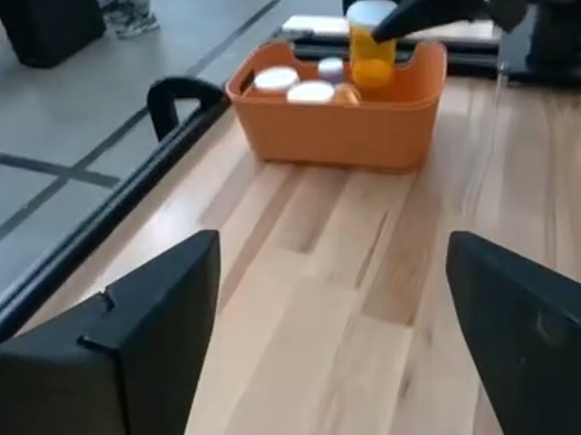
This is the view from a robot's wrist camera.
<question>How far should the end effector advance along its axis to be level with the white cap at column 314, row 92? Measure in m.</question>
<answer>roughly 0.371 metres</answer>
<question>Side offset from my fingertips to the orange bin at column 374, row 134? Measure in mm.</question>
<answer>right by 56 millimetres</answer>
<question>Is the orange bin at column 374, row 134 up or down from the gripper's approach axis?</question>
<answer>down</answer>
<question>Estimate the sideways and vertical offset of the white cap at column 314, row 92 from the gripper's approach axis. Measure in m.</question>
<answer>right by 0.003 metres, then down by 0.035 metres</answer>
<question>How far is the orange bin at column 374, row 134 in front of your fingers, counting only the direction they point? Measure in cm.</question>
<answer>roughly 32.3 centimetres</answer>
